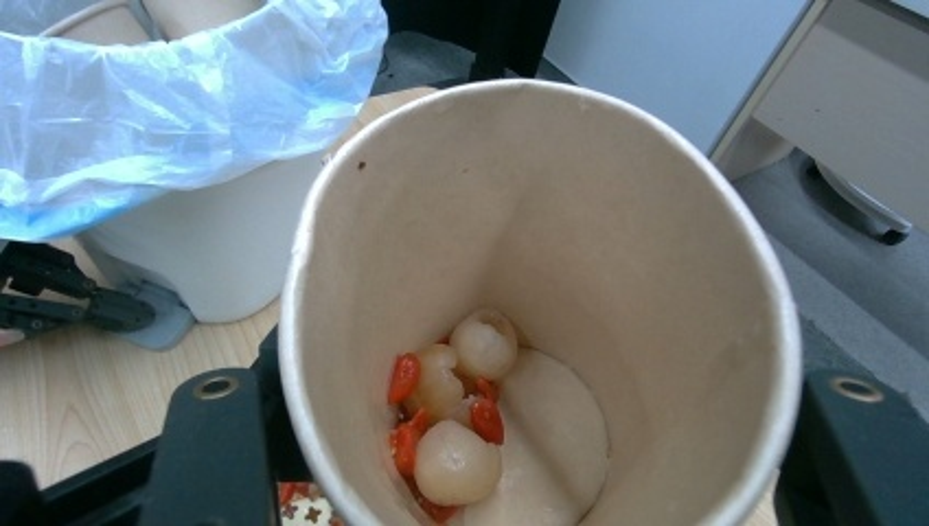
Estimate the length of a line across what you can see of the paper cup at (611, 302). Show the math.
Physical size ≈ 7.3 cm
Edges: (283, 301), (792, 304)
Size in pixels = sqrt((792 - 283)^2 + (304 - 301)^2) = 509 px
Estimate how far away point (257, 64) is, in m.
0.24
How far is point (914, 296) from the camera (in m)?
1.42
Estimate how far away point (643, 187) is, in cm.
9.2
